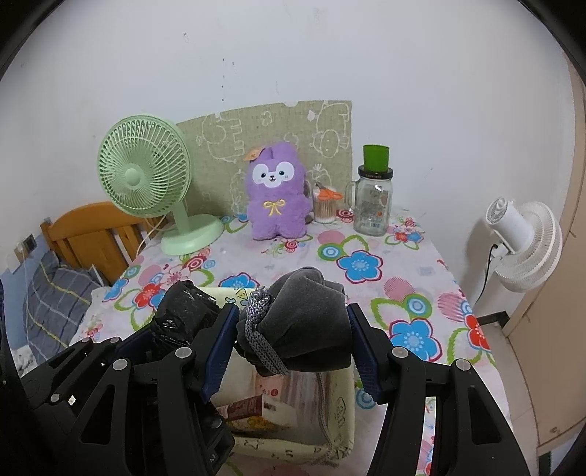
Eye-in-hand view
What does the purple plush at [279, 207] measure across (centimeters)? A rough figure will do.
approx. 12 cm
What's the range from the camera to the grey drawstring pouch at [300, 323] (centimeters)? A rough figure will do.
approx. 9 cm
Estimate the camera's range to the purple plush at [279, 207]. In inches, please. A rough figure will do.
approx. 18 in
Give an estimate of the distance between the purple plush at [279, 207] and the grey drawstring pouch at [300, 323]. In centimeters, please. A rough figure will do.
approx. 38 cm
